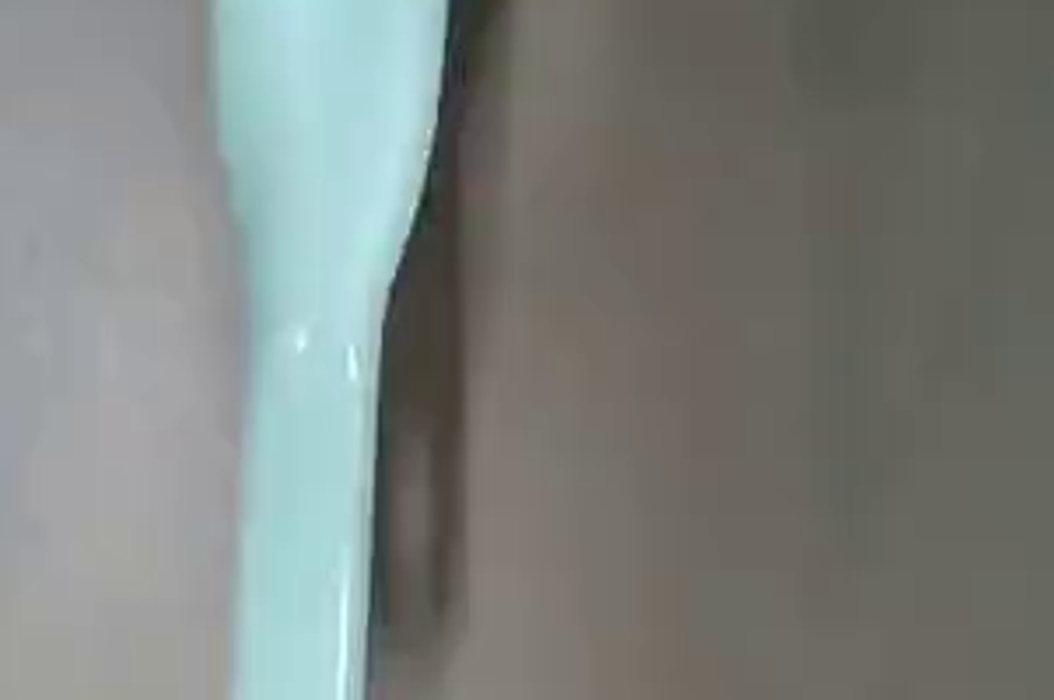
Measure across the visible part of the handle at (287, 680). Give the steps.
Real span ≈ 2.2 cm
Opposite edges: (236, 678), (362, 684)
Span in pixels = √((362 − 236)² + (684 − 678)²) = 126 px
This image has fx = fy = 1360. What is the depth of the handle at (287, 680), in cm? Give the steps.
Distance = focal length × real span ÷ span in pixels = 1360 × 2.2 ÷ 126 = 23.7 cm
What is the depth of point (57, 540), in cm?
28.9
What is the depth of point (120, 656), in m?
0.297
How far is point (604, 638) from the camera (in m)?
0.291
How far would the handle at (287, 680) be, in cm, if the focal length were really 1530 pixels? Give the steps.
Distance = focal length × real span ÷ span in pixels = 1530 × 2.2 ÷ 126 = 26.7 cm
